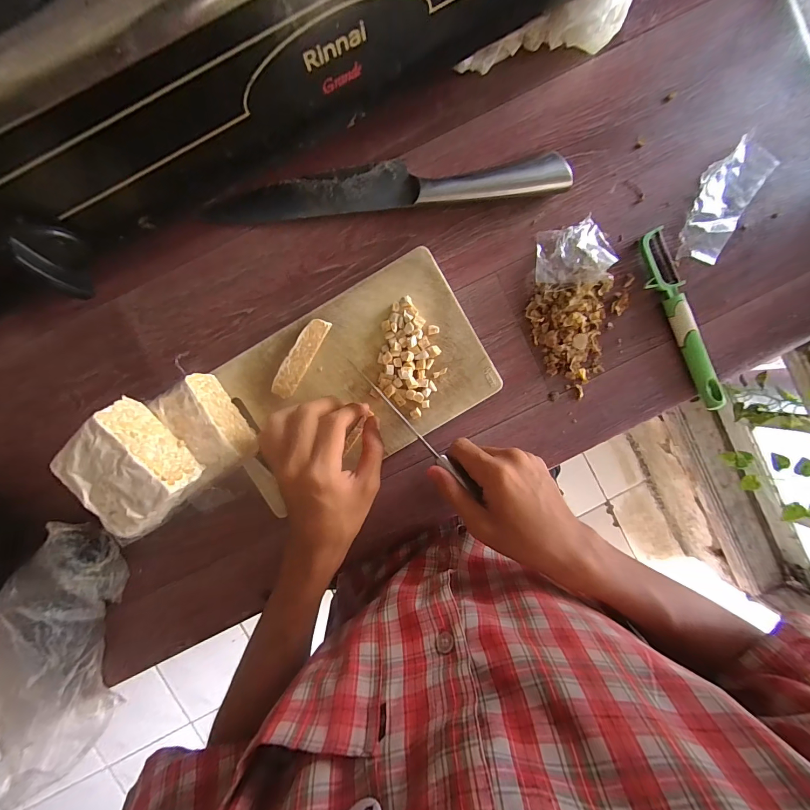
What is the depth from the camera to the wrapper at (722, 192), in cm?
31.0
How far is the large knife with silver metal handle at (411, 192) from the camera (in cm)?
30.2
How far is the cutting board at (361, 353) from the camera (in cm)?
31.3
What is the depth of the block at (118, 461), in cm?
26.0
